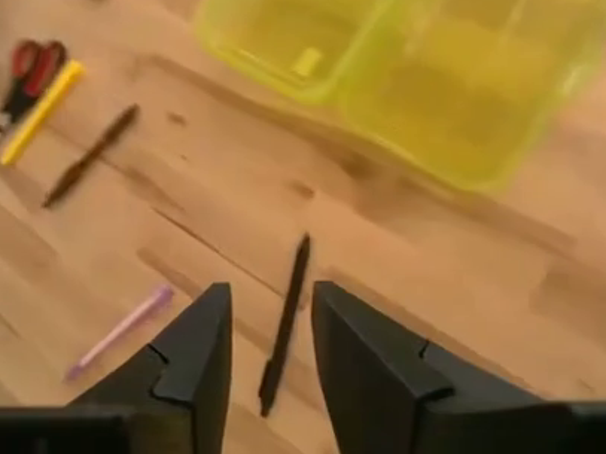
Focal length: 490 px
Q1. What lateral offset separates the black pen @ <283, 325> from the gripper's fingertips? Use a full sentence.
A1. The off-center distance of the black pen @ <283, 325> from the gripper centerline is 2.7 centimetres to the right.

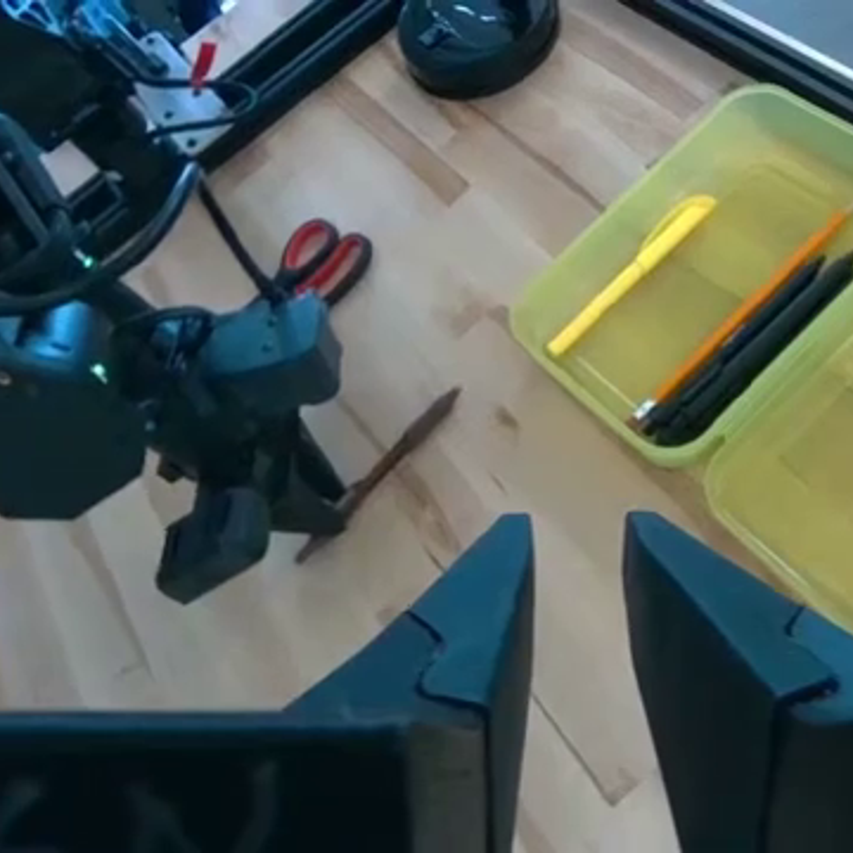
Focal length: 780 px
Q2. What lateral offset separates the yellow pen @ <636, 273> from the gripper's fingertips? Use a full sentence.
A2. The off-center distance of the yellow pen @ <636, 273> from the gripper centerline is 5.8 centimetres to the right.

